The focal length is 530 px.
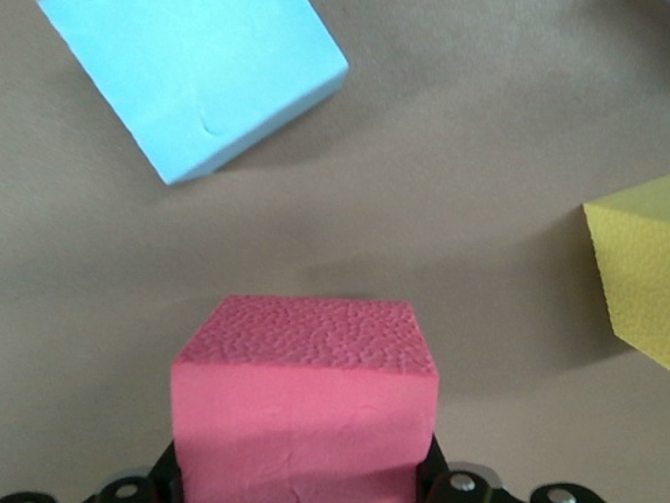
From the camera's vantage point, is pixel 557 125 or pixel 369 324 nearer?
pixel 369 324

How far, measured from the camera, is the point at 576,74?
0.200m

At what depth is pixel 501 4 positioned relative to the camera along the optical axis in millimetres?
194

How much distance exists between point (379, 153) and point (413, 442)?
0.118 m

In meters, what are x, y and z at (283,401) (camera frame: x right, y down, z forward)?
(-0.011, 0.033, 0.116)

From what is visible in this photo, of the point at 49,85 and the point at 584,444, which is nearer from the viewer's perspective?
the point at 49,85

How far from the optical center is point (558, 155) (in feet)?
0.675

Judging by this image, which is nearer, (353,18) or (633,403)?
(353,18)

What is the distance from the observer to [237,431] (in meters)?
0.118

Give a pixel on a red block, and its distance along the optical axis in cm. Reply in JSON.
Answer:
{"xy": [305, 414], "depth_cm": 11.7}

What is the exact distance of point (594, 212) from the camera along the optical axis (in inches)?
7.97

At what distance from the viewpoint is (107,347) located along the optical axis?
0.219 meters

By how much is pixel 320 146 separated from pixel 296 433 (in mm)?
118

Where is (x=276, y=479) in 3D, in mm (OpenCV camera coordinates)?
(-13, 51, 120)

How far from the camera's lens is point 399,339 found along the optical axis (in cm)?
13.7

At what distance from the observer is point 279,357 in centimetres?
12.0

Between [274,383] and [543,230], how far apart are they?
141 mm

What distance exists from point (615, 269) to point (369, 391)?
0.428 ft
